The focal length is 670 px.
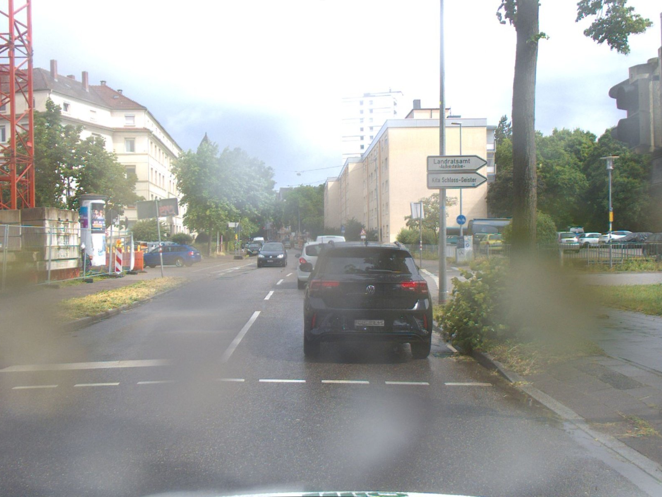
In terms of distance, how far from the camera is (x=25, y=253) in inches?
1038

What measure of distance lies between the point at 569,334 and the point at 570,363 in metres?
1.45

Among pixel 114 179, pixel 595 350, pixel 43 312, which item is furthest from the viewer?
pixel 114 179

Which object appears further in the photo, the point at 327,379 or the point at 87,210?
the point at 87,210

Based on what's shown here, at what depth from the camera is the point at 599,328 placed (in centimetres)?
1086

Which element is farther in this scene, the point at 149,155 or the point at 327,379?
the point at 149,155

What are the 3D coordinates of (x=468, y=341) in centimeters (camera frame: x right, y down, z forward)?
(199, 128, 970)

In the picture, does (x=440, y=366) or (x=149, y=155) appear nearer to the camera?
(x=440, y=366)

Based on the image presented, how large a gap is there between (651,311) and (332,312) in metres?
7.14

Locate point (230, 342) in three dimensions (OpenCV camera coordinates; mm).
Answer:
(-1582, 1404, 10488)

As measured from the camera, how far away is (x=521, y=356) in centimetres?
848

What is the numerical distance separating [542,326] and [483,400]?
4.36ft

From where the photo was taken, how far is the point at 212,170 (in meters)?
63.6

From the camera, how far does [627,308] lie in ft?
43.7

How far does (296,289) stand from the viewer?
8.82 m

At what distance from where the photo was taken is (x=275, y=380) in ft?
24.8

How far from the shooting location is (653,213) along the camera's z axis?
77.1m

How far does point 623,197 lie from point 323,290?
253ft

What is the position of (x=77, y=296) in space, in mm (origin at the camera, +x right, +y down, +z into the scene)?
(-7313, 1319, 19143)

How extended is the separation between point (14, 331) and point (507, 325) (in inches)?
313

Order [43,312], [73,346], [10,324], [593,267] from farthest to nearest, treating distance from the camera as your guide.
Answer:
[593,267] > [43,312] > [10,324] > [73,346]

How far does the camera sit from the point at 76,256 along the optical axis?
3032 cm

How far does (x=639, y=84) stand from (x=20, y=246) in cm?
2545
